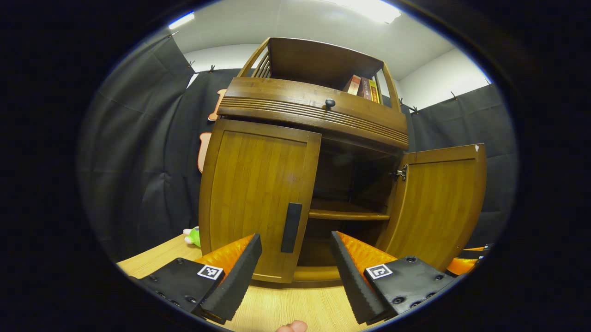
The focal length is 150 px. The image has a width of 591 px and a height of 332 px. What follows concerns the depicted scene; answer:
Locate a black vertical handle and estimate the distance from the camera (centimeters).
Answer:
[291, 227], 30.2 centimeters

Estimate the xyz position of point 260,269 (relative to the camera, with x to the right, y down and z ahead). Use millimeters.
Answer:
(-100, 333, 324)

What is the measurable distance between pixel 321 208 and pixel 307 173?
162mm

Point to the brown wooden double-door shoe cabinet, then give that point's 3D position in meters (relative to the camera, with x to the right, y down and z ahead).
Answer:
[304,106], at (0.026, -0.180, 0.350)

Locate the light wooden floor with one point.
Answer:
(277, 309)

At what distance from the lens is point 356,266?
2.94 inches

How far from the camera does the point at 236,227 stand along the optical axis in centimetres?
32.2

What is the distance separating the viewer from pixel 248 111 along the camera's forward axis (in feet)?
1.100

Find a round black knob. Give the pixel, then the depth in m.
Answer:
(329, 103), 0.334 m

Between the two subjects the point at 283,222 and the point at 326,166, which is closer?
the point at 283,222

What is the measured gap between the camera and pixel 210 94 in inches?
34.23

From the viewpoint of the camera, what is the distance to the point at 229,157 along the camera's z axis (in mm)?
330

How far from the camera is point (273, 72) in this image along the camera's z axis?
763 millimetres

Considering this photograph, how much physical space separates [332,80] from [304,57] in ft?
0.881

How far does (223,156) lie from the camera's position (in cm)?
32.8

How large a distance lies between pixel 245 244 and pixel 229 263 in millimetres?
38

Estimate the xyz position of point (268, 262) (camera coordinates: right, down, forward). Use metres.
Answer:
(-0.073, 0.299, 0.326)

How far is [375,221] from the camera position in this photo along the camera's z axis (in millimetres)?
437

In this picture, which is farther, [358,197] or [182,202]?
[182,202]

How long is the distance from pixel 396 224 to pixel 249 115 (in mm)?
514

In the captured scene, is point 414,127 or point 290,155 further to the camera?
point 414,127
